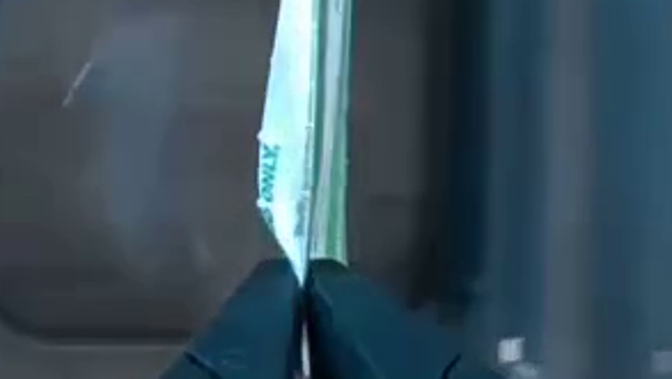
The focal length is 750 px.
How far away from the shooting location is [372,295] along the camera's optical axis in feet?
0.305

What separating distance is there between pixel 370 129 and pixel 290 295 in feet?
0.367

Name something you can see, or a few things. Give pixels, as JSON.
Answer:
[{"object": "grey see-through bin", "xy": [154, 90]}, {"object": "strip", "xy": [292, 214]}]

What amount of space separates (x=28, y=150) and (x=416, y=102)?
10.3cm

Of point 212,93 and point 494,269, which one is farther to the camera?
point 494,269

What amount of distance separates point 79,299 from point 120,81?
5.2 centimetres

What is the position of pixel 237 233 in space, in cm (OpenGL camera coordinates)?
(-2.5, -1.1, -18.3)

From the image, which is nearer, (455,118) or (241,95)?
(241,95)

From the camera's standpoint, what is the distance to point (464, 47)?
0.701ft

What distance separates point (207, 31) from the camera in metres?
0.181

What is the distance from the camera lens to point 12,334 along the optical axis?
157 millimetres

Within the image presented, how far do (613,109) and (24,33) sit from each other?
0.170 metres

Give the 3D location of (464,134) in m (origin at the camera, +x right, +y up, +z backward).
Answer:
(0.035, 0.015, -0.212)

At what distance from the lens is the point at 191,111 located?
178mm

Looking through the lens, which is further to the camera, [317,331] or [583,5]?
[583,5]

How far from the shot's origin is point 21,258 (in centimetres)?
15.8

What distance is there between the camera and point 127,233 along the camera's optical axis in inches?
6.68

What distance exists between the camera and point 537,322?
0.217 meters
